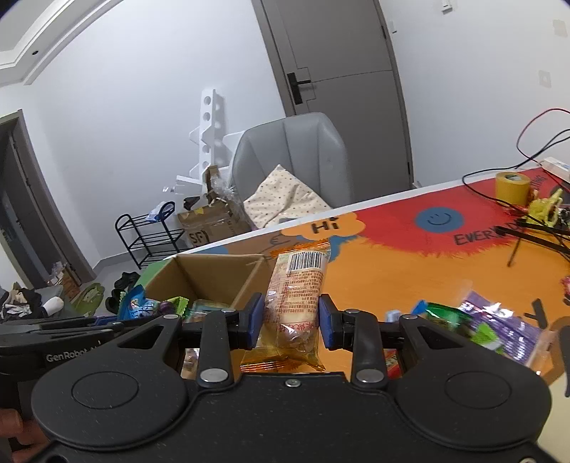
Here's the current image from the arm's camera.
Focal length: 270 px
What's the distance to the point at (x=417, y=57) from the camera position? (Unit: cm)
122.5 cm

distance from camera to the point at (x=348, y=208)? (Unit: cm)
56.9 cm

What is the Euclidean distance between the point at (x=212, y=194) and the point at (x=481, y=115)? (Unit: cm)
170.0 cm

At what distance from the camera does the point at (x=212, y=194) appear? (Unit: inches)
71.4 in

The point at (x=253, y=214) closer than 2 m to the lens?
Yes

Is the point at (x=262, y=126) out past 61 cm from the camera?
Yes

